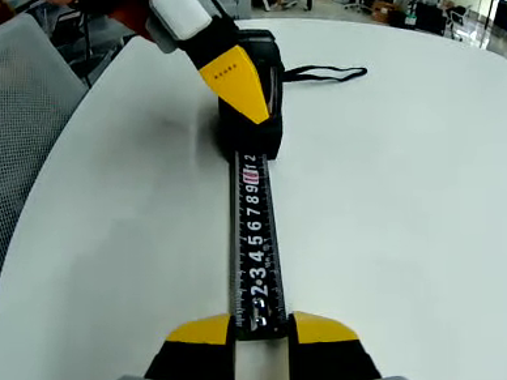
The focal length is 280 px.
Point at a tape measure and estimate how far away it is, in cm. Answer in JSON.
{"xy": [258, 282], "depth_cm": 12.7}
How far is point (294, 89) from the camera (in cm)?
29.7
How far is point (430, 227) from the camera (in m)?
0.168
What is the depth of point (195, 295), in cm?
13.8
